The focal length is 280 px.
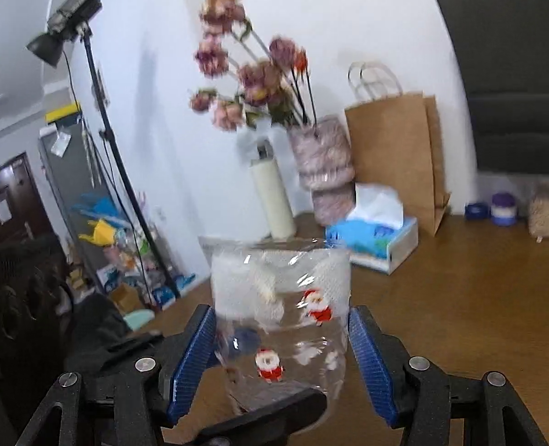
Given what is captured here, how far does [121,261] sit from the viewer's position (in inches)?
78.99

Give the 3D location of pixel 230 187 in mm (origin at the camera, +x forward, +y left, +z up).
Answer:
(1041, 164, 134)

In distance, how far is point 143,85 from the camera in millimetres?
1156

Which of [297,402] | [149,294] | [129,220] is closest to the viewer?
[297,402]

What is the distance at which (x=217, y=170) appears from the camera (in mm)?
1051

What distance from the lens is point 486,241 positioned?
386mm

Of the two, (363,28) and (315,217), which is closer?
(363,28)

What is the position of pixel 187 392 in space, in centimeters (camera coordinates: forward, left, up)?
(7.6, 2.9, -5.4)

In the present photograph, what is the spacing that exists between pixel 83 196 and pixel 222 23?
245.9 centimetres

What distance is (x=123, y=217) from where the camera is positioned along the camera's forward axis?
6.834 ft

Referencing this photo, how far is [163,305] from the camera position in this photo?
5.307ft

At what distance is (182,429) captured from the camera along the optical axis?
243 mm

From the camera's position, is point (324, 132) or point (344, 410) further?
point (324, 132)

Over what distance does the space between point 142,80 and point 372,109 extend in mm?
1158

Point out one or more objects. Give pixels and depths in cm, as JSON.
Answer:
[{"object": "cup", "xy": [282, 327], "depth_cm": 10.3}]

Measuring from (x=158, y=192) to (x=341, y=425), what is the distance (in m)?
1.551

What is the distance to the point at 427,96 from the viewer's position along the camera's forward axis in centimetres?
43.8

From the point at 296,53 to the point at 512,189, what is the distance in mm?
490
